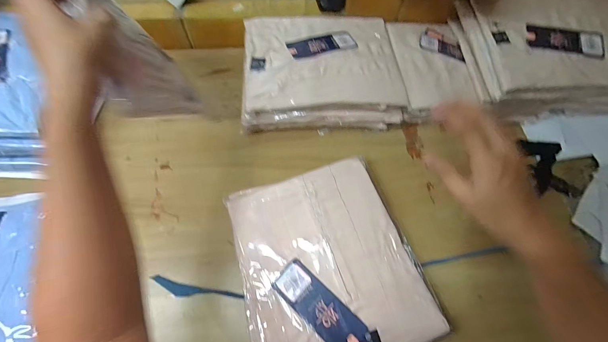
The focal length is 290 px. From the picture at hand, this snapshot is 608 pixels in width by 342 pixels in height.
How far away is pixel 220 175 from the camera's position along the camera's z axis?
47.0 centimetres

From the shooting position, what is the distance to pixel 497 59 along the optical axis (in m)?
0.45

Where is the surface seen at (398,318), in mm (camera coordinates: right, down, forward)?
(114, 179, 352)

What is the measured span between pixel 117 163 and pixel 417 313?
0.48 metres

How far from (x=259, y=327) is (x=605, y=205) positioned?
1.766 ft

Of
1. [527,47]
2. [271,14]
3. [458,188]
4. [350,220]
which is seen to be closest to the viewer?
[458,188]

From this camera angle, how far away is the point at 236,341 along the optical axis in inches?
14.98

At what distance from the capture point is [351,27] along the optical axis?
52.5 centimetres

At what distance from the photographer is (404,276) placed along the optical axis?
0.37m

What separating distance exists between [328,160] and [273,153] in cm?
9.2

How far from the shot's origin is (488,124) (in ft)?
0.79

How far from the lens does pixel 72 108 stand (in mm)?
215

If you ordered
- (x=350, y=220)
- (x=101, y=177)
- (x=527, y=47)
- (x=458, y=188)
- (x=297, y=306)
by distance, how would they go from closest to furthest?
(x=101, y=177) → (x=458, y=188) → (x=297, y=306) → (x=350, y=220) → (x=527, y=47)

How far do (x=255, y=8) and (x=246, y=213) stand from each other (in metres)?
0.39

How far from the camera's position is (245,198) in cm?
41.7

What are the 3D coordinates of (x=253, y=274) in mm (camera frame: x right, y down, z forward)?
(-63, 131, 367)

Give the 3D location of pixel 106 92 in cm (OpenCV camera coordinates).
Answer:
(-17.8, -7.1, 25.9)

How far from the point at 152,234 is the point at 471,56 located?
594 millimetres

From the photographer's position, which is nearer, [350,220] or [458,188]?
[458,188]

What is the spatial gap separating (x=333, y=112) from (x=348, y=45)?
0.422ft

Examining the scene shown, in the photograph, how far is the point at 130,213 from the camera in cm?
42.6

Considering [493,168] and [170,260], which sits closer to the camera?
[493,168]

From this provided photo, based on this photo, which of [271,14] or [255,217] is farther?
[271,14]
